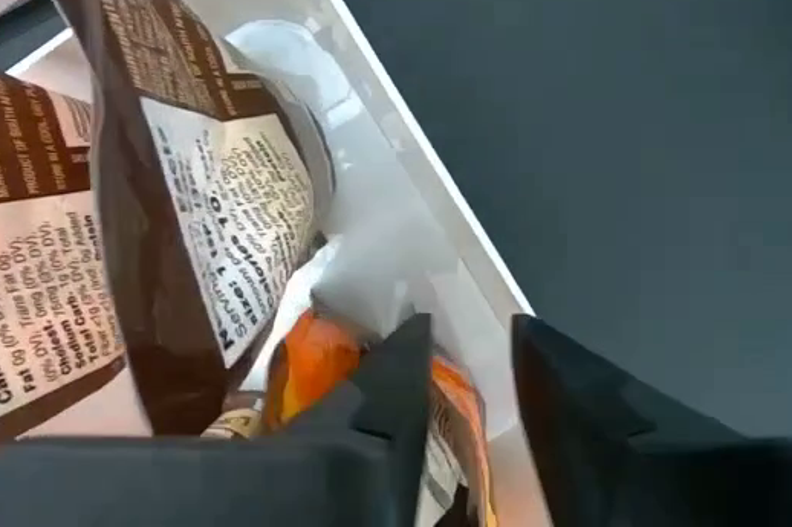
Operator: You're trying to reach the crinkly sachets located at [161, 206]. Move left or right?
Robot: left
